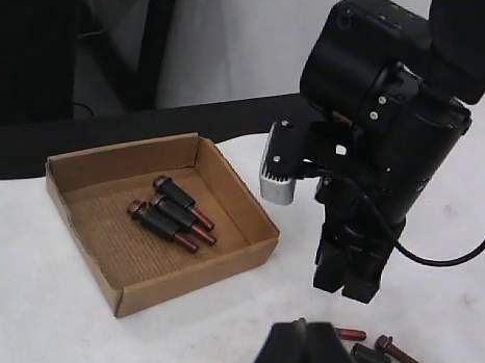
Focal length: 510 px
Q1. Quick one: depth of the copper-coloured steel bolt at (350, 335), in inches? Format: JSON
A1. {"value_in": 18.6}

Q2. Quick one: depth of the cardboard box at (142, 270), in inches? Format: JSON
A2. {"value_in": 17.6}

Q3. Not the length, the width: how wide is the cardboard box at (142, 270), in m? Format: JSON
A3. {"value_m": 0.168}

